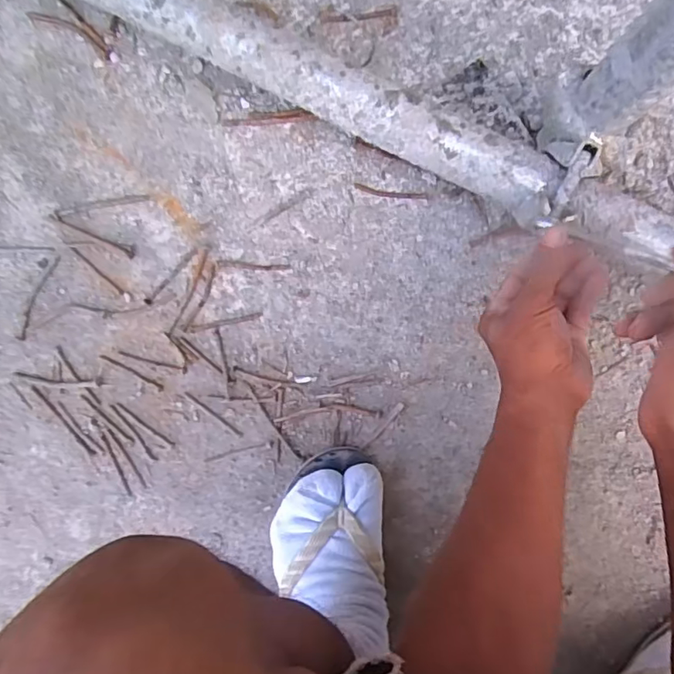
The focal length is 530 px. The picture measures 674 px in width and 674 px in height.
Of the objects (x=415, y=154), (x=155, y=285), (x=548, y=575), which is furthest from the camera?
(x=155, y=285)

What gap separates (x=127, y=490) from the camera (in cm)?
56.4

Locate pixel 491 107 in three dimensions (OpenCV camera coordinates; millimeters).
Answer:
(144, -214, 498)

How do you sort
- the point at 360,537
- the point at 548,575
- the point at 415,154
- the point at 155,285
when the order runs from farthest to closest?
the point at 155,285 > the point at 360,537 > the point at 415,154 > the point at 548,575

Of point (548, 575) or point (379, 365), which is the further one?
point (379, 365)

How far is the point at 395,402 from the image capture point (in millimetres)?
533

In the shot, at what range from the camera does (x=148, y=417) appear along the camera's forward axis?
1.823ft

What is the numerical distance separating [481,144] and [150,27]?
0.289 metres

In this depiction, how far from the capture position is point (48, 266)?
22.06 inches

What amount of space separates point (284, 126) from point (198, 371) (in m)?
0.260

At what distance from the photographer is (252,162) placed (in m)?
0.533

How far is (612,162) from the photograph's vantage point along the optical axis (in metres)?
0.412

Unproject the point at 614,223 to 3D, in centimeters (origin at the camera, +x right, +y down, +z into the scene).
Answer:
(20.9, -8.5, 40.1)

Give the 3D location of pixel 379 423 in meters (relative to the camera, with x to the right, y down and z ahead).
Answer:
(0.042, 0.086, 0.534)

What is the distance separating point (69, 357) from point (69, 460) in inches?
4.36

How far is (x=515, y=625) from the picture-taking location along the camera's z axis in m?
0.283

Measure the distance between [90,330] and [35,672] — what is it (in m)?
0.446

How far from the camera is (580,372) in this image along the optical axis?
1.243ft

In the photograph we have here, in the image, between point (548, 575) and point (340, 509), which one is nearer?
point (548, 575)

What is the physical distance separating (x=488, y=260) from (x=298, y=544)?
326 mm

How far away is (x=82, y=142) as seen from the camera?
1.801 feet

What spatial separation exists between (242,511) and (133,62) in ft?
1.538

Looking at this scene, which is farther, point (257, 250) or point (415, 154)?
point (257, 250)
